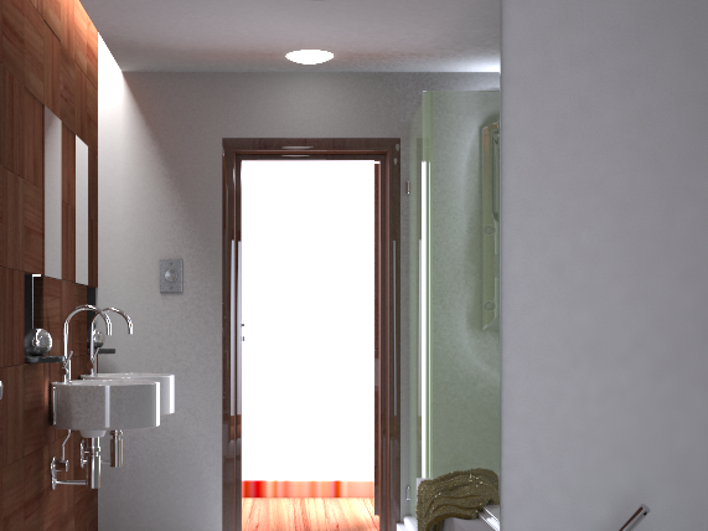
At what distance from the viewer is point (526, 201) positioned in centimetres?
292

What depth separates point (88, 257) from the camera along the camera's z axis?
2.81 metres

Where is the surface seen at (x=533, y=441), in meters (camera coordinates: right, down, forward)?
(0.47, 0.46, 2.89)

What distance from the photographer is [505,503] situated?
113 inches

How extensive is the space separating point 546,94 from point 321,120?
23.3 inches

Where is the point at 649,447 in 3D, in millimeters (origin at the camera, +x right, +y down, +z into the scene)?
(767, 475, 2908)

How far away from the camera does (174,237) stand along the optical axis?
9.28 ft

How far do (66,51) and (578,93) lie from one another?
1.34 meters

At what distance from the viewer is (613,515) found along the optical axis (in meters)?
2.89

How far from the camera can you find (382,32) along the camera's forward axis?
2.90 metres

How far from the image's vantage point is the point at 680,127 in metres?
2.96

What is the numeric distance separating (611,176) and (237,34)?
41.0 inches

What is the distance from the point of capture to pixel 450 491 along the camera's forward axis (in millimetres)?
2844

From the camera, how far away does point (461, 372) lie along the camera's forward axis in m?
2.86

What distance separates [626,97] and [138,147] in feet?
4.19

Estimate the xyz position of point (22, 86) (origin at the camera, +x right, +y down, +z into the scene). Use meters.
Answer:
(-0.86, -0.46, 2.82)

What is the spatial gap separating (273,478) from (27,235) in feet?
2.93

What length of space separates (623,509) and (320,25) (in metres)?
1.48
